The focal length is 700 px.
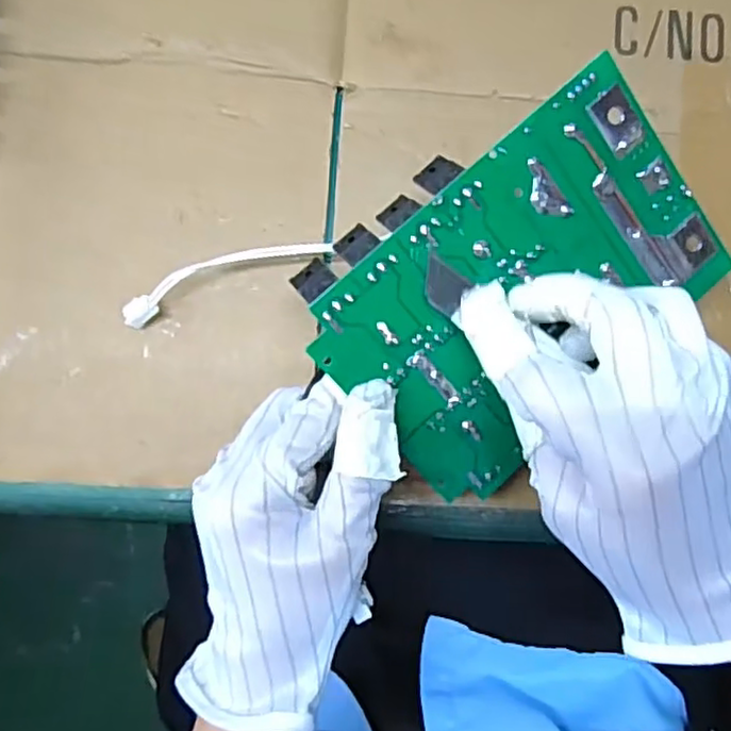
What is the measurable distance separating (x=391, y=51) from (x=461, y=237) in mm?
132

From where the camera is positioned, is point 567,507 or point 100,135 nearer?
point 567,507

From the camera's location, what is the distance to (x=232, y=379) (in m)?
0.34

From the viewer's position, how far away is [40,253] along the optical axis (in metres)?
0.34

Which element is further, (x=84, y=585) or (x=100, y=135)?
(x=84, y=585)

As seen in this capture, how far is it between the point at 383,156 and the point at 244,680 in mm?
237

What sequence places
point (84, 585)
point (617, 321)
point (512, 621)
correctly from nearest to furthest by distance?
point (617, 321)
point (512, 621)
point (84, 585)

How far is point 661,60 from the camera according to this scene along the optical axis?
0.33m

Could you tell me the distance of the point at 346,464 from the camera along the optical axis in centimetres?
26.6

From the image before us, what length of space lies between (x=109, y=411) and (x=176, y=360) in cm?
3.7

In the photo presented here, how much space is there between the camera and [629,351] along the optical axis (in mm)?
221

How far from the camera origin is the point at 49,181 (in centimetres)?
34.7

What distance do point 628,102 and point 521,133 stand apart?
4.8cm

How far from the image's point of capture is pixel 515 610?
1.334 feet

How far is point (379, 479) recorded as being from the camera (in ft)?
0.87

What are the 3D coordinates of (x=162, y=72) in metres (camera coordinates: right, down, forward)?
(-0.095, -0.140, 0.347)

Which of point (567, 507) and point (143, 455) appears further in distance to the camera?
point (143, 455)

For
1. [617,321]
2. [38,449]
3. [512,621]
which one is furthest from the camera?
[512,621]

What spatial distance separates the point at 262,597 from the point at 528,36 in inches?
11.29

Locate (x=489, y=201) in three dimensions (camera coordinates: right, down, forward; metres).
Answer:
(0.049, -0.064, 0.267)

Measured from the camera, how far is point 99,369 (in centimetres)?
33.7

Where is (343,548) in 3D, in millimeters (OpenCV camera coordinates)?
(-7, 68, 262)

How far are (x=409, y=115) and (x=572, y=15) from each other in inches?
3.89
